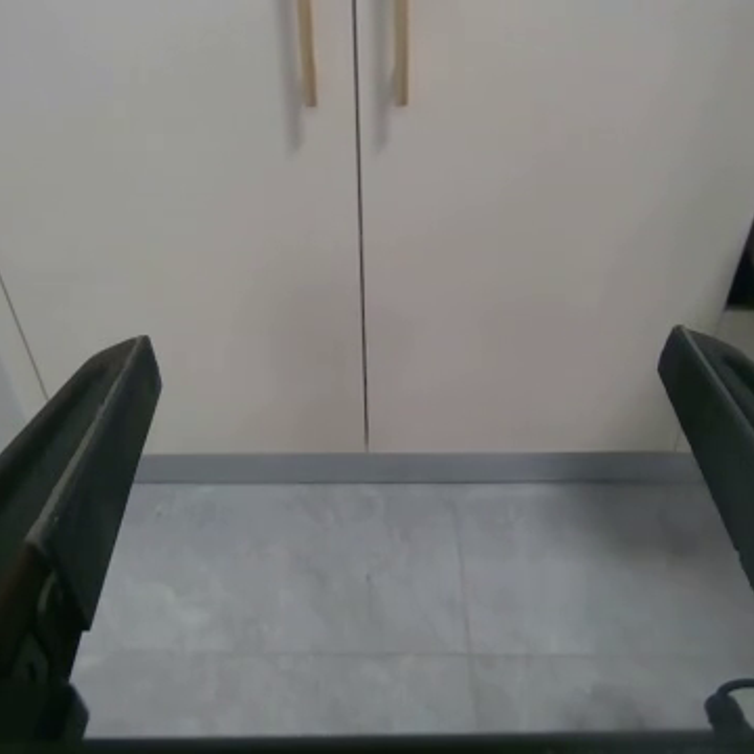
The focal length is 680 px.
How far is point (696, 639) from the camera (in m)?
0.809
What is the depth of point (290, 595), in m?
0.875
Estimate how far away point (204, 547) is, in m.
0.946
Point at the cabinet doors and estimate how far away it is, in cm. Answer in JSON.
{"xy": [533, 231], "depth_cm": 70.9}
